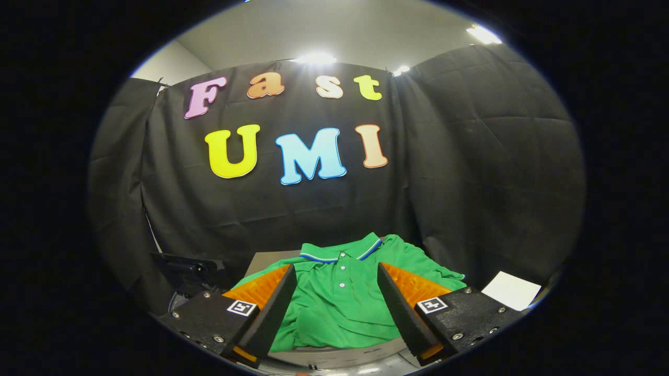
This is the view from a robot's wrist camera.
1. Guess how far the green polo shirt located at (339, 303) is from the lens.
It's about 8.2in away.
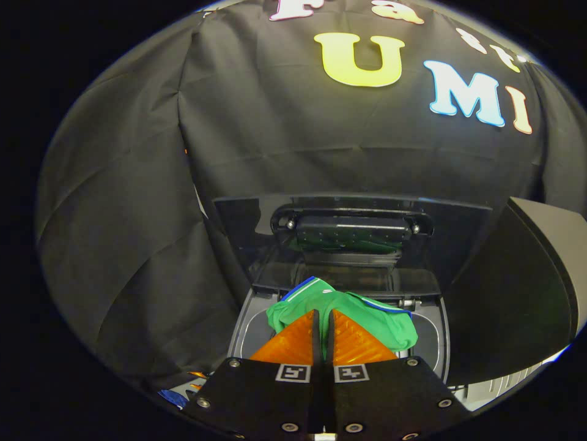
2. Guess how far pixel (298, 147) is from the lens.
It's about 25.2in away.
